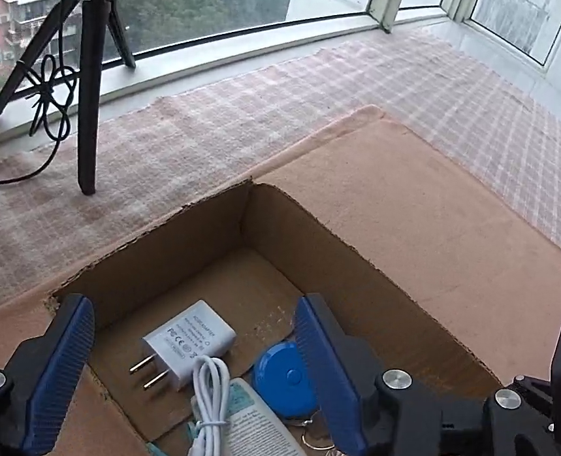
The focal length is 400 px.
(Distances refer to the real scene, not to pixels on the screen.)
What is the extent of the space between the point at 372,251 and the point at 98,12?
0.29 metres

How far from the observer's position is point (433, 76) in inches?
27.43

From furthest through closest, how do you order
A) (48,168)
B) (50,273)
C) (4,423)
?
1. (48,168)
2. (50,273)
3. (4,423)

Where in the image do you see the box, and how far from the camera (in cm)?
(176, 239), 23.3 cm

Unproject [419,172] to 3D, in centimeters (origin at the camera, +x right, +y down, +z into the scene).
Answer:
(16.1, -5.9, 44.0)

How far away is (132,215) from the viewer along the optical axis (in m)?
0.29

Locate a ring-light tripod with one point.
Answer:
[91, 76]

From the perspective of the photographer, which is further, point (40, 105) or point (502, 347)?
point (502, 347)

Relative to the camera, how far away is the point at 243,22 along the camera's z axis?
0.54 m

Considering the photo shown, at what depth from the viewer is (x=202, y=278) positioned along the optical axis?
10.57 inches

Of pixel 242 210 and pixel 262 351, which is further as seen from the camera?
pixel 242 210

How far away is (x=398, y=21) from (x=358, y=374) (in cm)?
101.3

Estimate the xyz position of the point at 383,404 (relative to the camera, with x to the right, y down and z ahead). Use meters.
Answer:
(0.023, 0.037, 0.078)

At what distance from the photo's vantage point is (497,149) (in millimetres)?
563

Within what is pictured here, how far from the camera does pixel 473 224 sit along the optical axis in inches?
16.04

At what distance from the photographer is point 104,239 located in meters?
0.27

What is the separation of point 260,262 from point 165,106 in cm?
21.3

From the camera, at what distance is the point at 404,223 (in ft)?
1.23

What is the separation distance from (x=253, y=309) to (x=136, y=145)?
0.640 feet
